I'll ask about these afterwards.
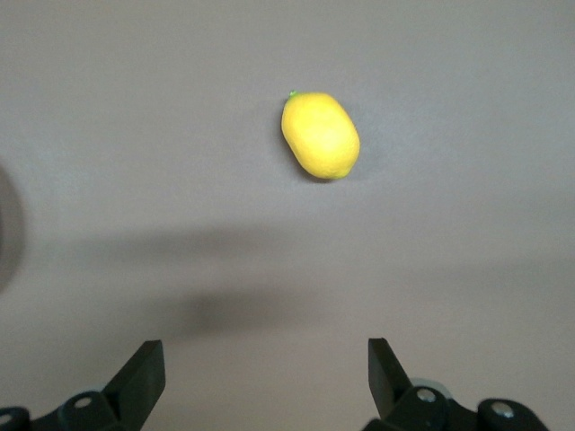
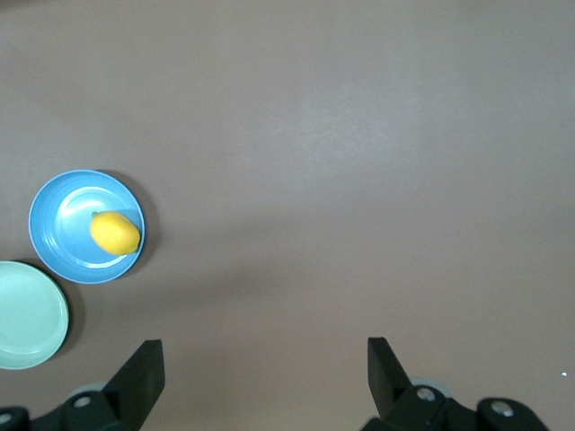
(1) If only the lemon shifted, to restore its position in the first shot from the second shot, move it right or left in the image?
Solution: Right.
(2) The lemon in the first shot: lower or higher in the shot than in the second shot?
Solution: Higher.
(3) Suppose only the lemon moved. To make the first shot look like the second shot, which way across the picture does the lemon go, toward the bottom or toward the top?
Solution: Toward the bottom.
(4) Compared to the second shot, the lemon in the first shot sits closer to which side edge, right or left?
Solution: Right.
